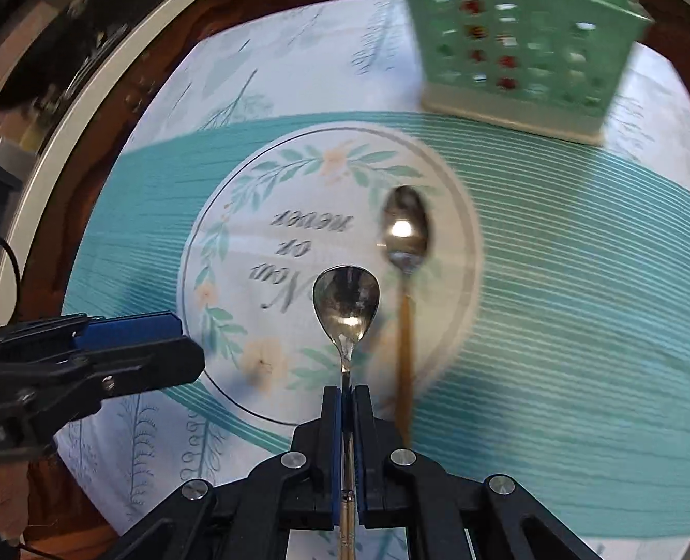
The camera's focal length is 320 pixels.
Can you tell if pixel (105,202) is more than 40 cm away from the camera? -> Nope.
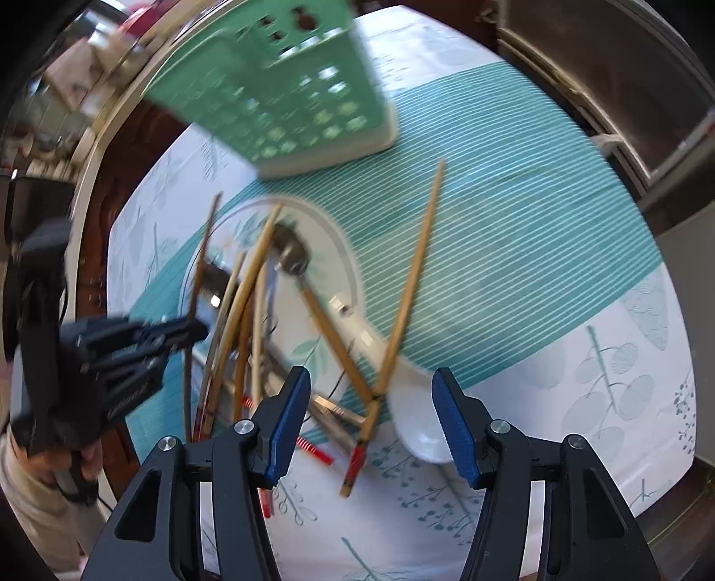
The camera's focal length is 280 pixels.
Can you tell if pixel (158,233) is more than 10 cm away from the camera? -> Yep.
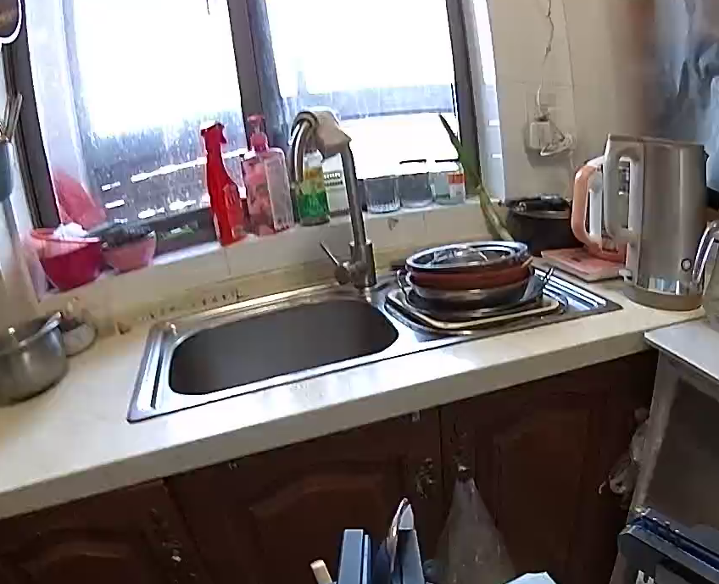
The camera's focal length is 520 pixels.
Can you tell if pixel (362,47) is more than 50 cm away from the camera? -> Yep.
